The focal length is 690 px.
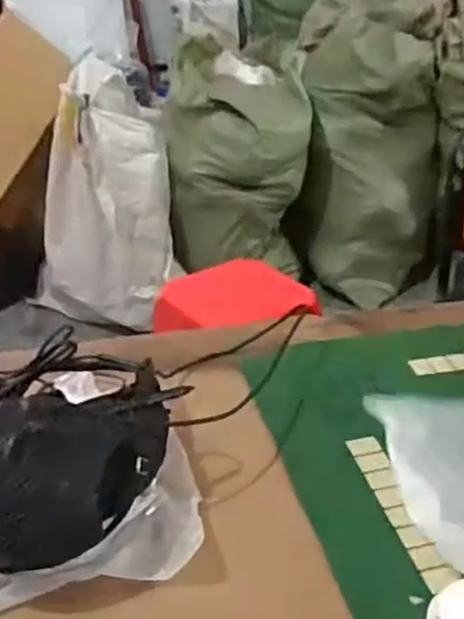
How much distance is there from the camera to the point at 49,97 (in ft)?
7.87

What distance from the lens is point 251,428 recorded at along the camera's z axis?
86.3 cm

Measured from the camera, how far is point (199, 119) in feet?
7.52

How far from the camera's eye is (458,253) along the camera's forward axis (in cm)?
175.1

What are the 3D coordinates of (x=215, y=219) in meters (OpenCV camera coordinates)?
(-0.047, -0.277, 2.409)

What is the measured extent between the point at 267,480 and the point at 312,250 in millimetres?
1959

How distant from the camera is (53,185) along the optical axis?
2396 millimetres

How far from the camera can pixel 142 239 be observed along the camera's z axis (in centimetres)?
232.7

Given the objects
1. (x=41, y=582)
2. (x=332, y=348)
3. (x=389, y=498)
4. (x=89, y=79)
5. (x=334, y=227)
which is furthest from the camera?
(x=334, y=227)

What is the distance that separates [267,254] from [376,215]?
16.47 inches

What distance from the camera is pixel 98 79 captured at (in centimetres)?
227.7

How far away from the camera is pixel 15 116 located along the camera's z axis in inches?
93.91

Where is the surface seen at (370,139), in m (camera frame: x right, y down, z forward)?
(0.484, -0.562, 2.507)

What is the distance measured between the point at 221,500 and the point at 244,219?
5.655 feet

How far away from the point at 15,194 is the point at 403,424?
198.1 cm

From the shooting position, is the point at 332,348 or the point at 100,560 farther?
the point at 332,348

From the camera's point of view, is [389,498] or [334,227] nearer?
[389,498]

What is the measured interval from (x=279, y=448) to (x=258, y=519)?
93mm

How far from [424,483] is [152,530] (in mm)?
296

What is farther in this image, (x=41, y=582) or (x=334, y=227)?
(x=334, y=227)

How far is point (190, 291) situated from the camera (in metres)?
1.59

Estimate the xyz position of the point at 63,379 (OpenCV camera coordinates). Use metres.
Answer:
(-0.223, 0.099, 0.946)

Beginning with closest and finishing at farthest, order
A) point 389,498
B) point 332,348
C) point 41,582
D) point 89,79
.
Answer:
point 41,582, point 389,498, point 332,348, point 89,79
